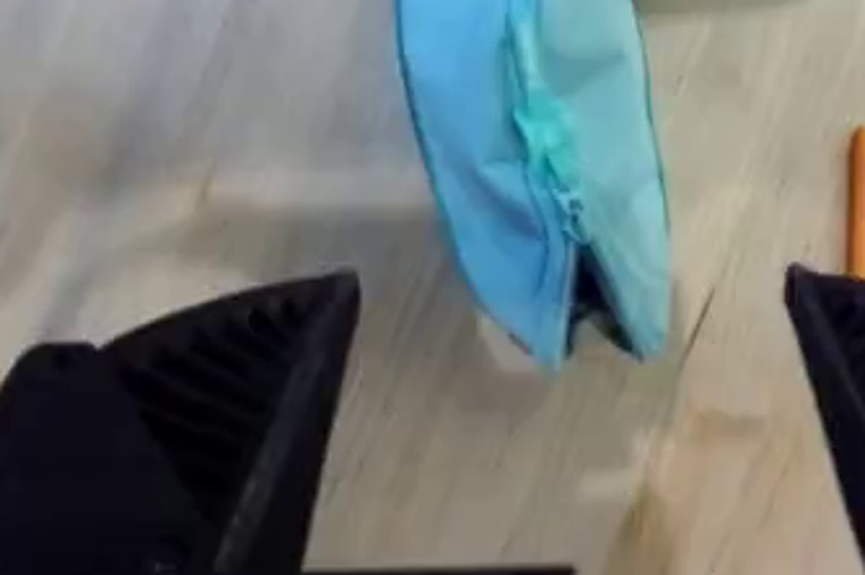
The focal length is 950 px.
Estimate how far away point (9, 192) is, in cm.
35.6
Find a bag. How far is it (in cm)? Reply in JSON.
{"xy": [524, 58], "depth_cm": 30.3}
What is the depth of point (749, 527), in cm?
42.4
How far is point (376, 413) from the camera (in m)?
0.388
